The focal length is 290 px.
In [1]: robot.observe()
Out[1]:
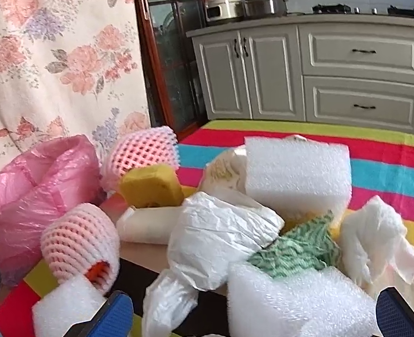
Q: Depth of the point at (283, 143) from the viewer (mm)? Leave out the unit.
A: 235
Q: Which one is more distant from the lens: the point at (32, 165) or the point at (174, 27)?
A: point at (174, 27)
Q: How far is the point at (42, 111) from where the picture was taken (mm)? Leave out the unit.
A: 505
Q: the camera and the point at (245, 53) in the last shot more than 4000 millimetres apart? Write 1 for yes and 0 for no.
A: 0
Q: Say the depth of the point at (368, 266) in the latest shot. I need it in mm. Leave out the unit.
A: 168
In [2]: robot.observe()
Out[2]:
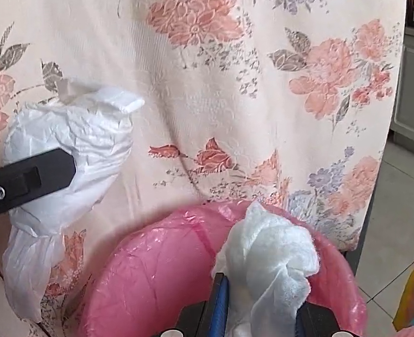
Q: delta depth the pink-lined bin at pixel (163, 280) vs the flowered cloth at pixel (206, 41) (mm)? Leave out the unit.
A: 75
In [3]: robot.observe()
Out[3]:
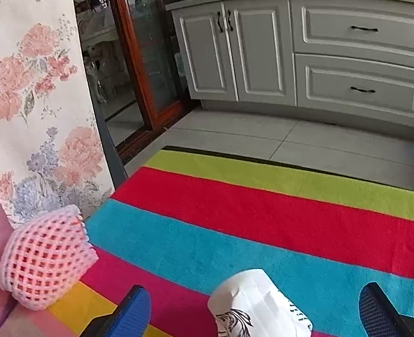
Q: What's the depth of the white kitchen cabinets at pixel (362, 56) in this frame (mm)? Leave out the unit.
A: 1203
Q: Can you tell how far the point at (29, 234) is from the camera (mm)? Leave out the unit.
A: 225
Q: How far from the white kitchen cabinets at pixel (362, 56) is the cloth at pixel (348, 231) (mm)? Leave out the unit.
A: 1301
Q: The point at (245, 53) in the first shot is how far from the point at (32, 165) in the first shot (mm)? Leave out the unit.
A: 1562
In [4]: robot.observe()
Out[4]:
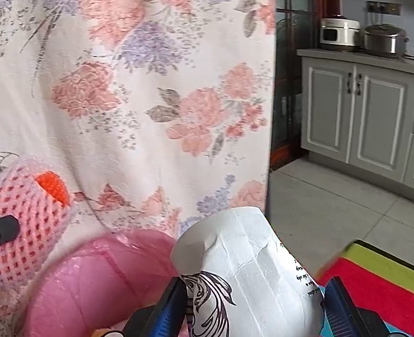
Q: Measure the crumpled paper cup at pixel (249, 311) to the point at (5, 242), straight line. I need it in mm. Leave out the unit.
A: 189
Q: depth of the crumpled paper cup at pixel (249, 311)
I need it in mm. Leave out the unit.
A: 83
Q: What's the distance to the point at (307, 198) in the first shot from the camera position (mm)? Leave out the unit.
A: 208
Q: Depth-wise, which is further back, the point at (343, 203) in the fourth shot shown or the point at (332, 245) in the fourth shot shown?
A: point at (343, 203) in the fourth shot shown
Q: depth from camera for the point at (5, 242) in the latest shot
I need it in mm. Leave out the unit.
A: 174
